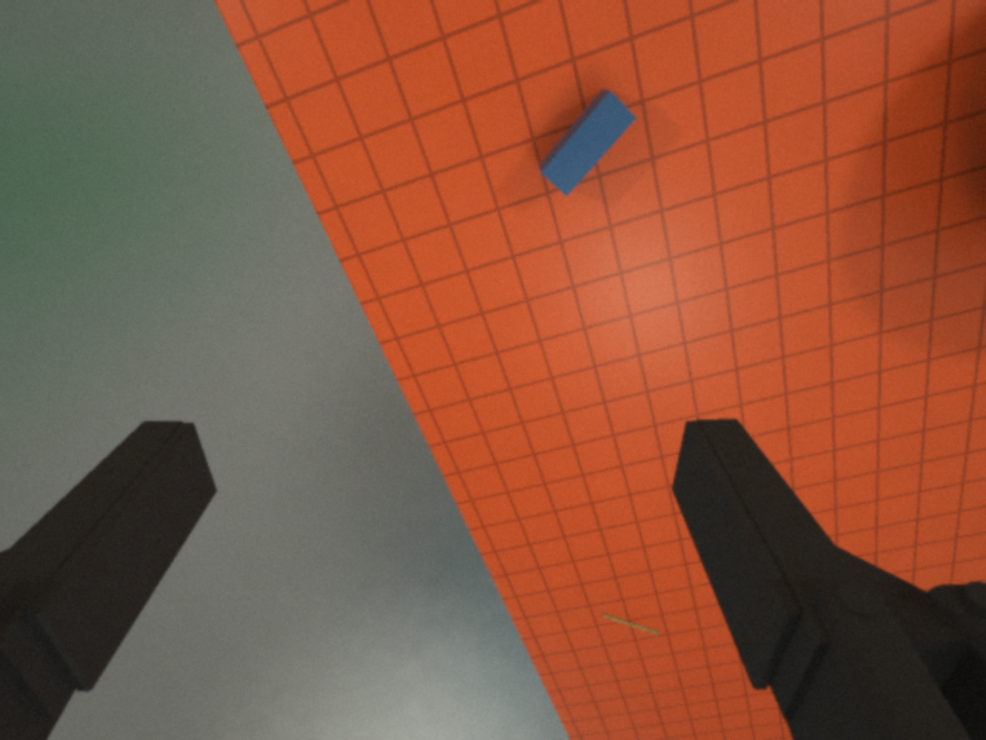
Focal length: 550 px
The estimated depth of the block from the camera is 26 cm.
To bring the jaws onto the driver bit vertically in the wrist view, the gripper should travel 36 cm down.
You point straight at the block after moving 5 cm right and 3 cm up.
